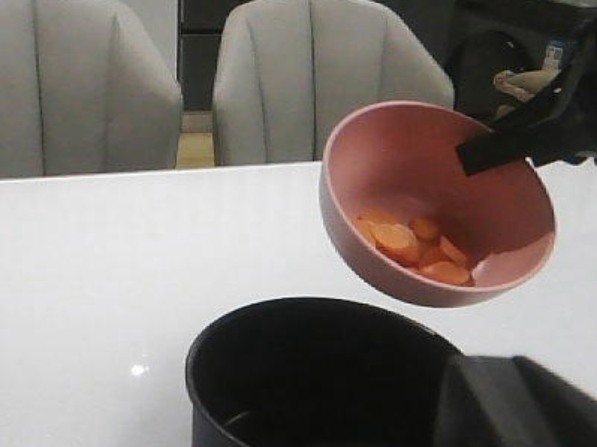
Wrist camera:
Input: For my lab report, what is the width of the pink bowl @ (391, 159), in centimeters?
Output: Somewhere near 13.2 centimeters.
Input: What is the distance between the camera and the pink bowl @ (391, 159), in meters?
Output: Estimated at 0.456 meters.
